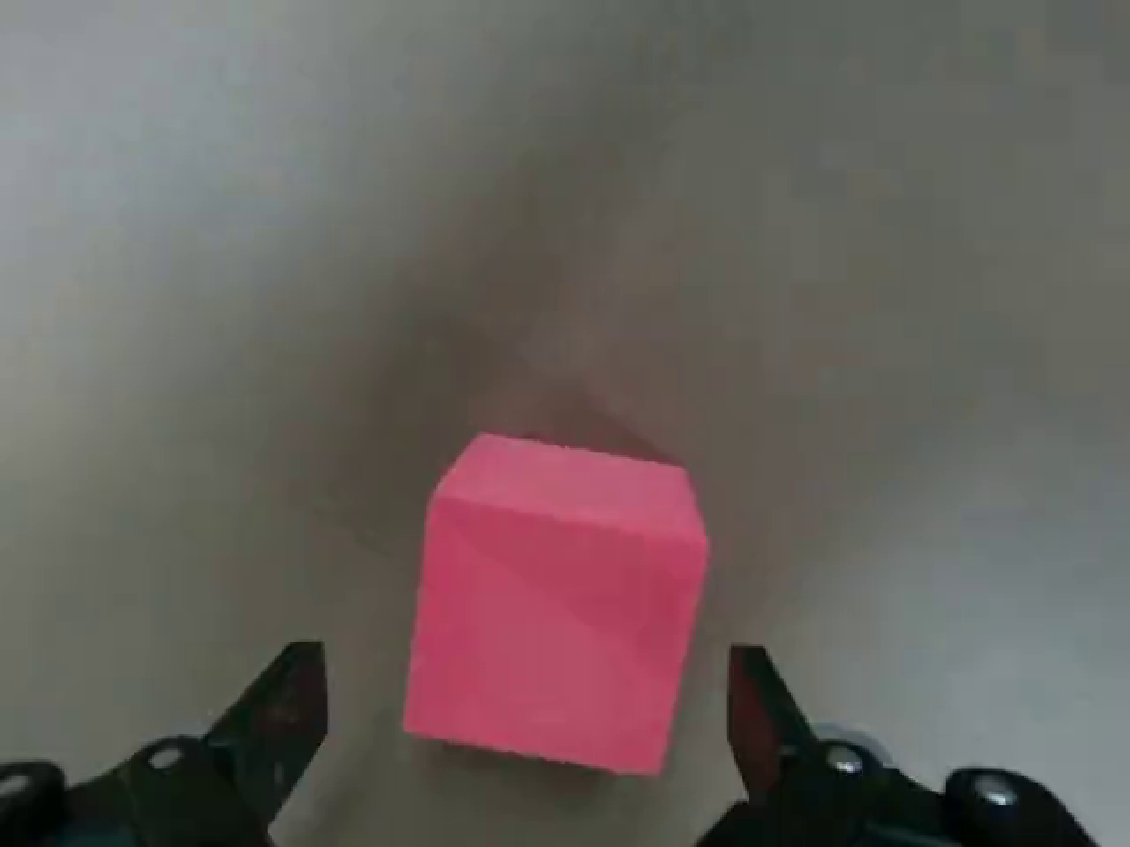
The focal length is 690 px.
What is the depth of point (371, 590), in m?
0.207
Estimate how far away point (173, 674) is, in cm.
21.8
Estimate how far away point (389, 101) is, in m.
0.177
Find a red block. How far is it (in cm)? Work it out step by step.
Pixel: (567, 554)
Edge pixels: (422, 578), (691, 627)
Size in the image = √((691 - 422)² + (627 - 578)²) = 273 px
Physical size ≈ 5.4 cm
Depth = focal length · physical size / size in the image = 690 · 5.4 / 273 = 13.6 cm
